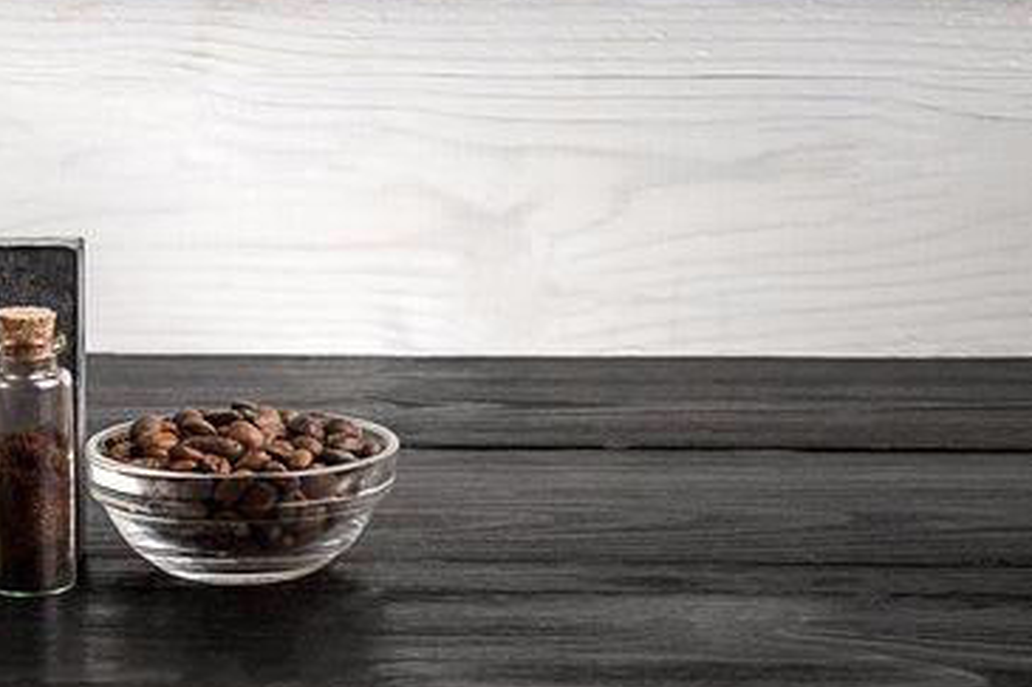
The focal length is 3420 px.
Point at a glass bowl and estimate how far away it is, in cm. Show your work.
Pixel: (241, 513)
Endpoints: (108, 515), (374, 507)
Size in pixels = sqrt((374 - 108)^2 + (515 - 507)^2) = 266 px
True size: about 8.2 cm
Distance from the camera = focal length * true size / size in pixels = 3420 * 8.2 / 266 = 105.4 cm
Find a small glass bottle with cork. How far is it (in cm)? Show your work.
Pixel: (29, 456)
Endpoints: (24, 306), (32, 595)
Size in pixels = sqrt((32 - 24)^2 + (595 - 306)^2) = 289 px
True size: about 8.8 cm
Distance from the camera = focal length * true size / size in pixels = 3420 * 8.8 / 289 = 104.1 cm
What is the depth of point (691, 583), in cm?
106.9
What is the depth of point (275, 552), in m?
1.055
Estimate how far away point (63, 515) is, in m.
1.058
